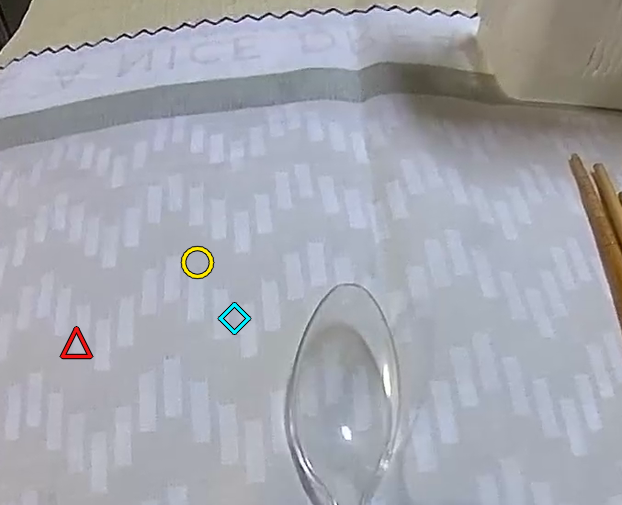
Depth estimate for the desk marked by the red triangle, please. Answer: 6.0 in
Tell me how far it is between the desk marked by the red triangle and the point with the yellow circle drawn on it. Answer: 1.7 in
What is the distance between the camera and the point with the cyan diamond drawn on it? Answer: 6.1 in
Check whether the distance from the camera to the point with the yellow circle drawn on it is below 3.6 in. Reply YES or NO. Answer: NO
